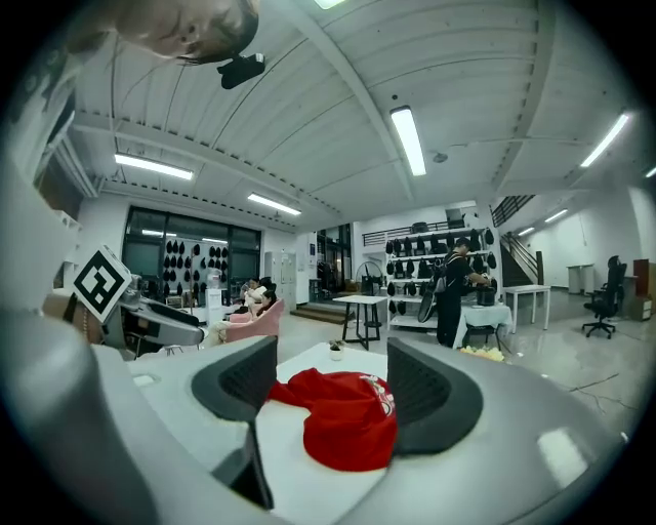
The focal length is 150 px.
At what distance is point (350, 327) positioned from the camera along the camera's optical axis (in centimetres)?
310.6

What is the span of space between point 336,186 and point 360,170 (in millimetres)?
626

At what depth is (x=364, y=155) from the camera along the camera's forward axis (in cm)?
200.7

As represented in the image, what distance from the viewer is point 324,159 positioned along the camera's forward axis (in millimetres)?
2124

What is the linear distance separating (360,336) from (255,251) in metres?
3.75

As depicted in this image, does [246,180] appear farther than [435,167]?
Yes

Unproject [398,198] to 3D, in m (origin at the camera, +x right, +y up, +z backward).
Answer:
(1.651, 1.504, -3.260)

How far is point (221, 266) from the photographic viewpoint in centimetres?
362.3

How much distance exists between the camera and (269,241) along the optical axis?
14.936 ft

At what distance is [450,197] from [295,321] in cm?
466.5

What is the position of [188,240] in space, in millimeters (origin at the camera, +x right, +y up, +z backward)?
(-3387, 552, -3005)

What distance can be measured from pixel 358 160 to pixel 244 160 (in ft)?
5.81

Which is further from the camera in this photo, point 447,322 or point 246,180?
point 246,180

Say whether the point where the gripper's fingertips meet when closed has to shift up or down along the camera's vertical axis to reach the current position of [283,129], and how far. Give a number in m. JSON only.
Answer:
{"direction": "up", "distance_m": 1.695}

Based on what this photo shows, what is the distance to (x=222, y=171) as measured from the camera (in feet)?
6.99

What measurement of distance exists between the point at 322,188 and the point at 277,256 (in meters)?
2.33

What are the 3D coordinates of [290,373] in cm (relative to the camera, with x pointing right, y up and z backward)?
(-12.3, -37.4, -45.1)

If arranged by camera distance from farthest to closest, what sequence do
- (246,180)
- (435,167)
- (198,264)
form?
1. (198,264)
2. (246,180)
3. (435,167)

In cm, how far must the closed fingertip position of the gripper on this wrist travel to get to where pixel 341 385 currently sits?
34.8

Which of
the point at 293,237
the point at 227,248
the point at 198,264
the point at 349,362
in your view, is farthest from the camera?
the point at 293,237

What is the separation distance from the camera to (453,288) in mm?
1612

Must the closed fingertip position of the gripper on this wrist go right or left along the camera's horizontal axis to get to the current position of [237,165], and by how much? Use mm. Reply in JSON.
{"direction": "left", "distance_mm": 1360}

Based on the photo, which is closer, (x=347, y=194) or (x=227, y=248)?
(x=347, y=194)

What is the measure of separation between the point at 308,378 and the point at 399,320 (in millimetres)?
3035

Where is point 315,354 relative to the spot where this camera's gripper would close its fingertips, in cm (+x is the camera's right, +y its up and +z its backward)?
(-4.3, -32.9, -48.7)

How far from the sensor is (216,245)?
357.6 cm

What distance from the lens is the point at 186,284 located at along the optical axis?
2.88 m
